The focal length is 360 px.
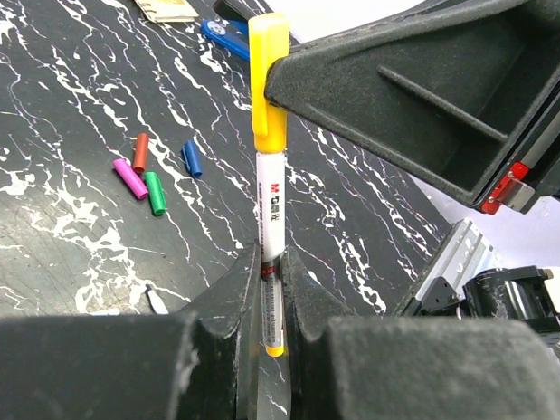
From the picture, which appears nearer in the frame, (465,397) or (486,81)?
(465,397)

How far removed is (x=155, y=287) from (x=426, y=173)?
0.252 metres

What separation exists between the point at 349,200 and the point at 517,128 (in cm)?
38.9

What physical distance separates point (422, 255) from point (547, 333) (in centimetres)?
21.8

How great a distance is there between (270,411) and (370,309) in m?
0.175

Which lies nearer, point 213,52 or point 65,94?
point 65,94

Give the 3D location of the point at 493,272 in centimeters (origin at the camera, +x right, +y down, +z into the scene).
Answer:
(22.1, 6.5, 36.6)

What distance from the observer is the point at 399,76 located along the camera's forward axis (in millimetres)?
111

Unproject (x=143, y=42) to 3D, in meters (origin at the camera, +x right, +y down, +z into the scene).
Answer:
(-0.171, -0.209, 0.439)

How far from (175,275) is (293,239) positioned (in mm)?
147

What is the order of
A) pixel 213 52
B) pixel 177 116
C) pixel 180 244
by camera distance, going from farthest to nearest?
pixel 213 52 > pixel 177 116 > pixel 180 244

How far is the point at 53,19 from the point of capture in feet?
1.256

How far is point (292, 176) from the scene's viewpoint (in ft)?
1.521

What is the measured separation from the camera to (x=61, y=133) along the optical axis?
0.323 m

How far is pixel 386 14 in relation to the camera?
0.592 metres

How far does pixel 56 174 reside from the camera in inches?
11.91

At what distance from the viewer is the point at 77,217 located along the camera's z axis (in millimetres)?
294

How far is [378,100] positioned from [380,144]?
0.046ft

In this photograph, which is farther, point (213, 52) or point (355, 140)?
point (213, 52)

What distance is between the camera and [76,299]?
0.264m

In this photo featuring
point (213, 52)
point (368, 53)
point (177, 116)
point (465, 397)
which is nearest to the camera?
point (465, 397)

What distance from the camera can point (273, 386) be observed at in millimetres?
313

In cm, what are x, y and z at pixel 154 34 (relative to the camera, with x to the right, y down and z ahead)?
(-16.4, -22.8, 45.7)
